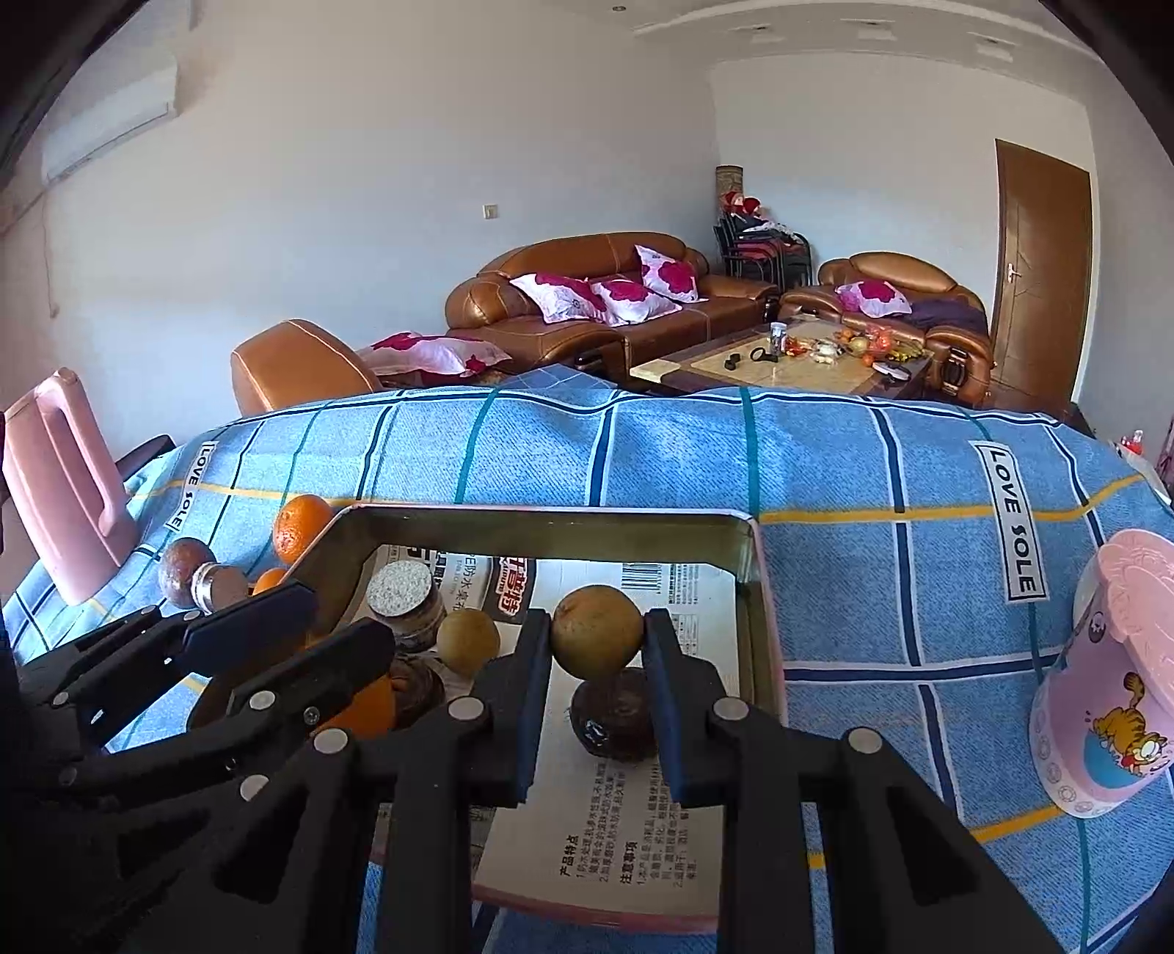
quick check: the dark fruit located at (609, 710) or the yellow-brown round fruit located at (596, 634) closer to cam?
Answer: the yellow-brown round fruit
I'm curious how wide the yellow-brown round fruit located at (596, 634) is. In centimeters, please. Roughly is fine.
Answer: 2 cm
